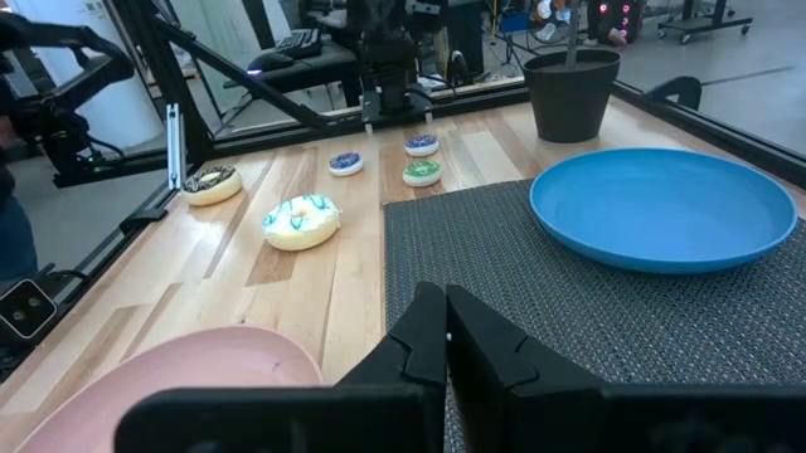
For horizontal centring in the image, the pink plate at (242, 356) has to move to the right.
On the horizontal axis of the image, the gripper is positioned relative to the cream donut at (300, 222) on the right.
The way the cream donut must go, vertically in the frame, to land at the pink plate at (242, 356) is down.
